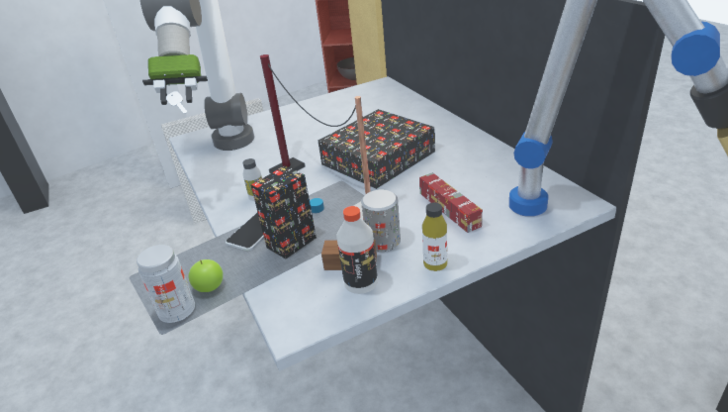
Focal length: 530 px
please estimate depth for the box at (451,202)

approx. 1143 mm

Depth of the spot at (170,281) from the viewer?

approx. 936 mm

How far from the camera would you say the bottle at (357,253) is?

approx. 948 mm

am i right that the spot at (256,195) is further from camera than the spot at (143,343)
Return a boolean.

false

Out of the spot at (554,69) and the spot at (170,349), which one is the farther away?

the spot at (170,349)

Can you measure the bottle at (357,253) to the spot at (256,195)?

approx. 254 mm

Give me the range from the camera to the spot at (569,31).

approx. 923 mm

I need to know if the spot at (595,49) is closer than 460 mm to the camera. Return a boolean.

false

